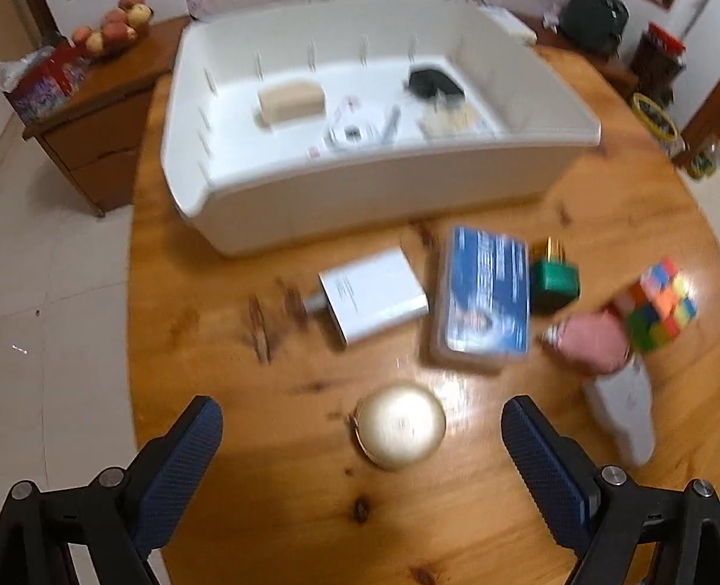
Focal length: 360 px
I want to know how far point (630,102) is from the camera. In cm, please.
102.8 cm

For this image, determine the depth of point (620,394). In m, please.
0.198 m

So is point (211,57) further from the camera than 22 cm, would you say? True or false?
true

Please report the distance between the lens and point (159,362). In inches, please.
8.4 in

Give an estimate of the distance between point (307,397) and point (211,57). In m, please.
0.330 m

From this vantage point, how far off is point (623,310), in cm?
22.1 cm

